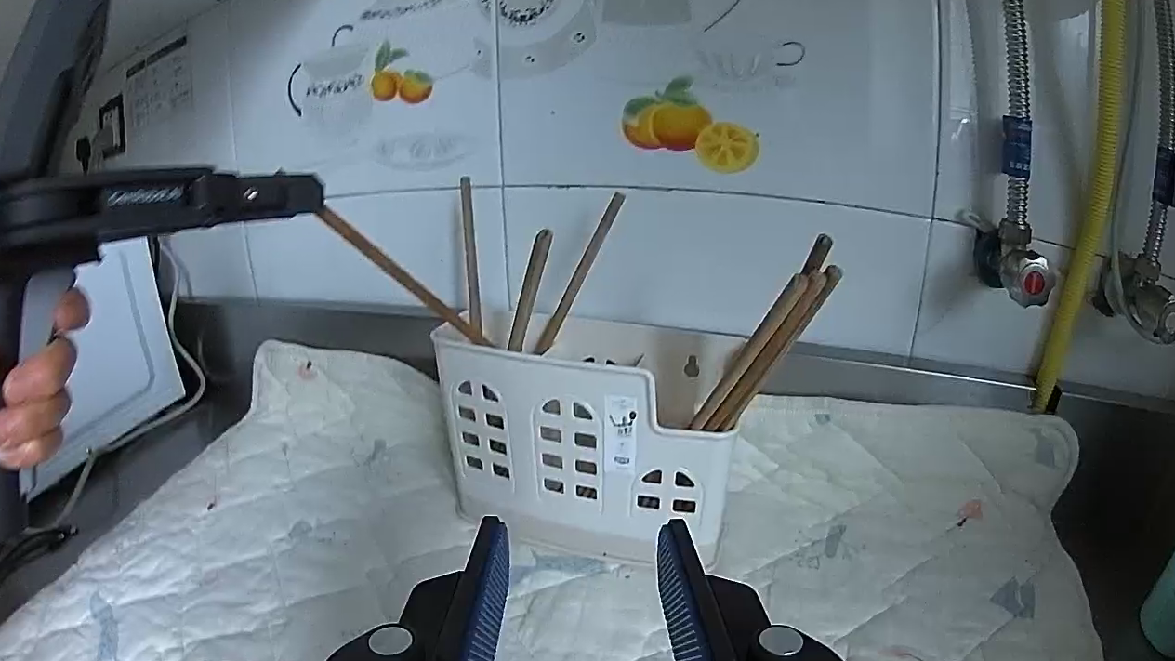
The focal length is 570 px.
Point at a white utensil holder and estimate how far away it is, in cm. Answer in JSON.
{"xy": [576, 445], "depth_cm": 34.2}
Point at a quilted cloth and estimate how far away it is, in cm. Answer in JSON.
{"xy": [896, 533], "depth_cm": 36.9}
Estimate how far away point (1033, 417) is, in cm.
33.2
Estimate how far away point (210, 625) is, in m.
0.299
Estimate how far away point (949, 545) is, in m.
0.350
